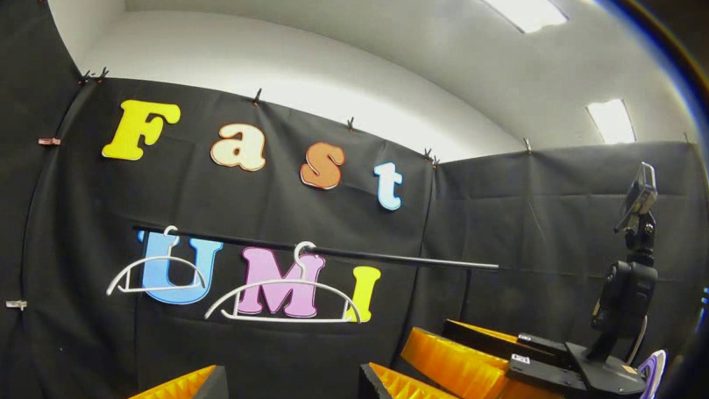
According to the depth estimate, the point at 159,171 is 91 cm from the camera.
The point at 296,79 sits 168 cm from the camera.
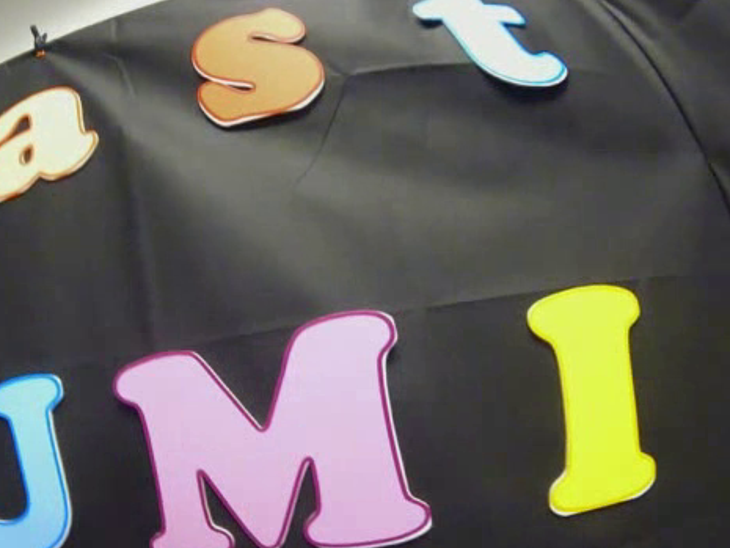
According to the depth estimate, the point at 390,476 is 52 cm from the camera.
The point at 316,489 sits 52 cm from the camera.
